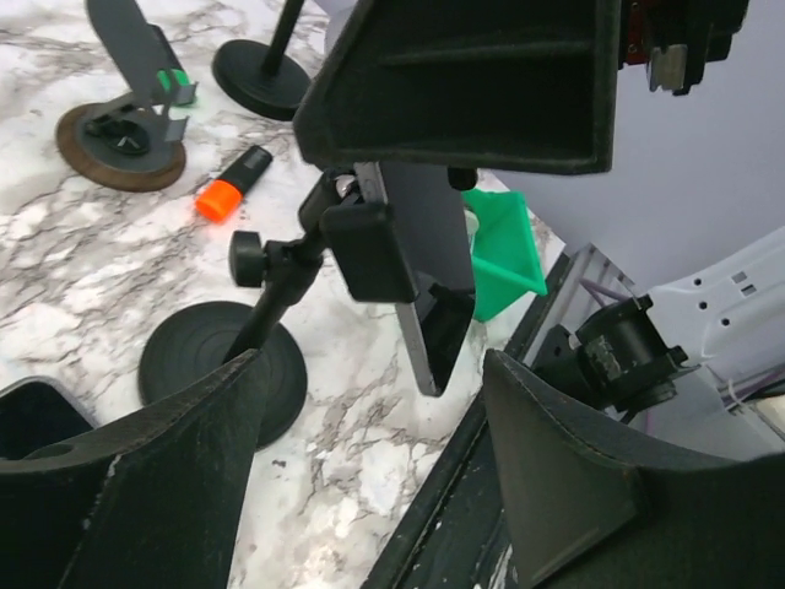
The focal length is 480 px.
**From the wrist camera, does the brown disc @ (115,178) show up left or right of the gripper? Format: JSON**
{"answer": "left"}

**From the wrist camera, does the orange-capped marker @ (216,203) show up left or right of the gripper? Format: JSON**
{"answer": "left"}

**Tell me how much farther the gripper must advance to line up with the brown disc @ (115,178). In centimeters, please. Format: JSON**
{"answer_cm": 22.6}

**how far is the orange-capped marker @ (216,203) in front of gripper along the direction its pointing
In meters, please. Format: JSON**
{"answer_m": 0.231}

